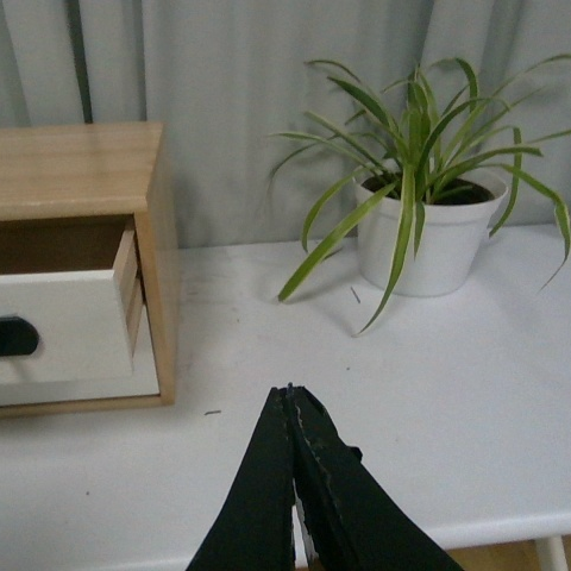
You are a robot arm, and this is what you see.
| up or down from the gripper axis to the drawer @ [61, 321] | Down. |
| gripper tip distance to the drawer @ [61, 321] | 21.8 centimeters. |
